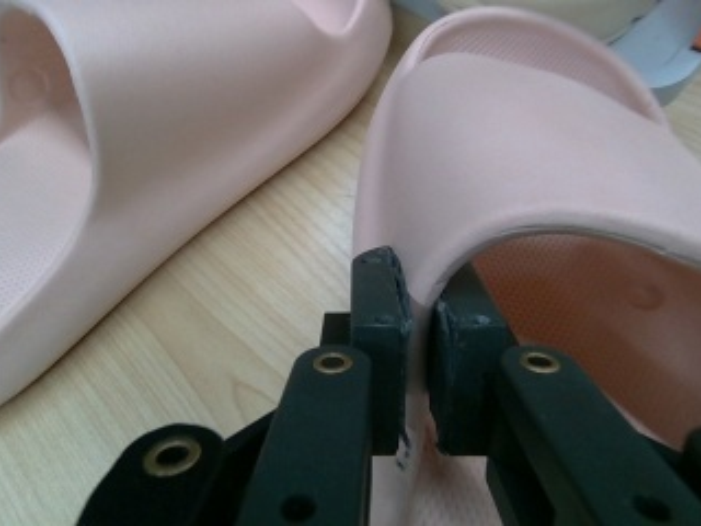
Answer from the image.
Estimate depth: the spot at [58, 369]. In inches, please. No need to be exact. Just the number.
7
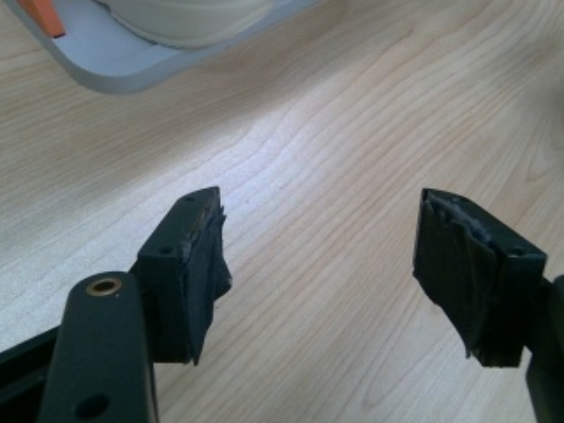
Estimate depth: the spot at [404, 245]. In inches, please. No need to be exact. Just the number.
8
